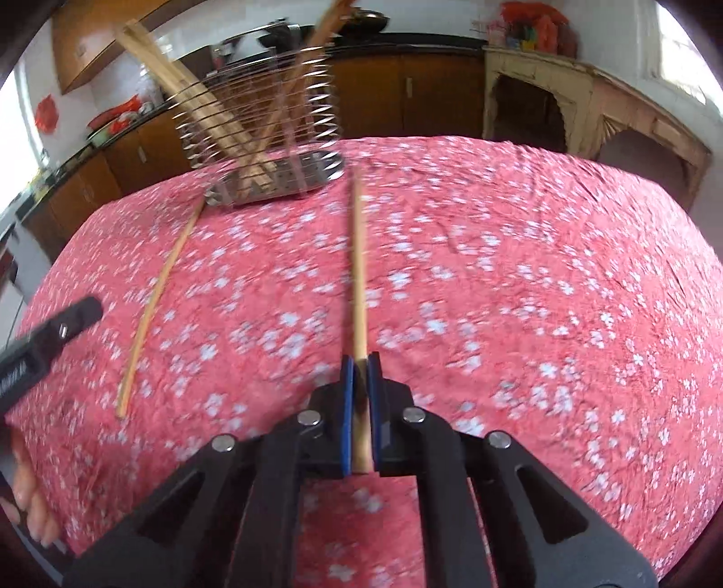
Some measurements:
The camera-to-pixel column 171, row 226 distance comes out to 23.9 centimetres.
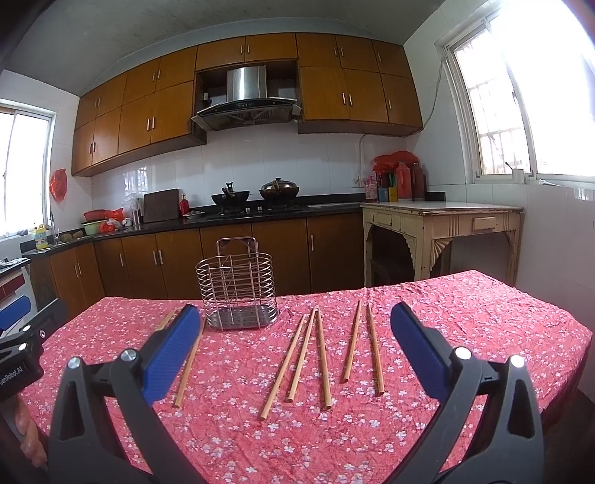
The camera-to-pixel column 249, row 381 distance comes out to 26.5 centimetres.
